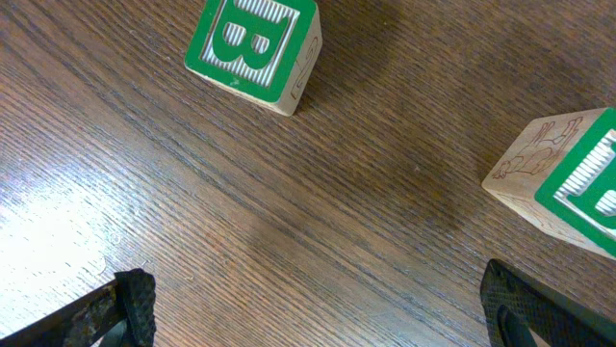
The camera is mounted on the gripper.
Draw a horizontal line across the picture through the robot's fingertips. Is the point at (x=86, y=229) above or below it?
above
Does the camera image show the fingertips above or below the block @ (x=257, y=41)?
below
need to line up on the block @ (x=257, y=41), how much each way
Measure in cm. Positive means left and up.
(1.3, 6.7)
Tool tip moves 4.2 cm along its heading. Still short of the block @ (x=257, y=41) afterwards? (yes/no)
no
